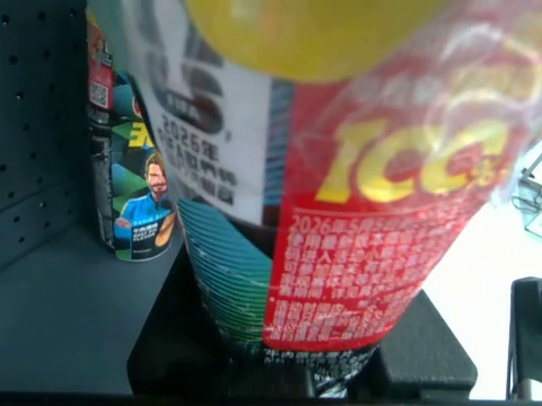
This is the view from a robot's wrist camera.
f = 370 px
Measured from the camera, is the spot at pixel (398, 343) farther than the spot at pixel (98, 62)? No
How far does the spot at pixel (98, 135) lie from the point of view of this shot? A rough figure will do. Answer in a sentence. That's 26 cm.
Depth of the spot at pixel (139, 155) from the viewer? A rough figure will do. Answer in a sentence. It's about 28 cm away.
